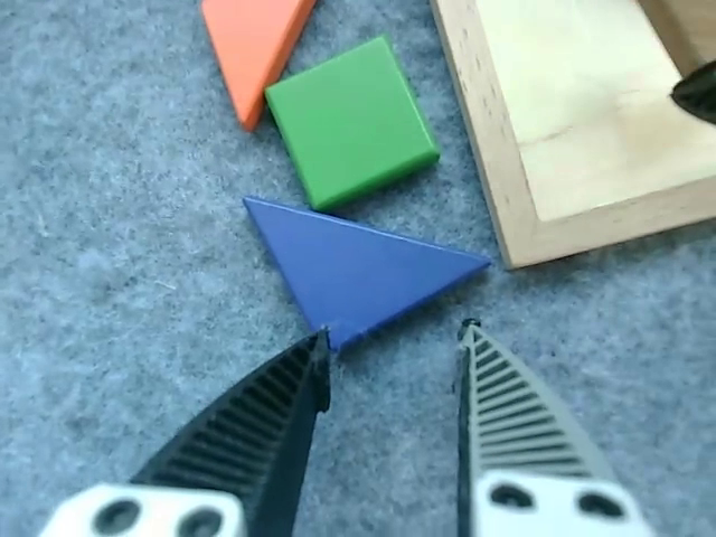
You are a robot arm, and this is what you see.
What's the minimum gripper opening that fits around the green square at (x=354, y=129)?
1.3 inches.
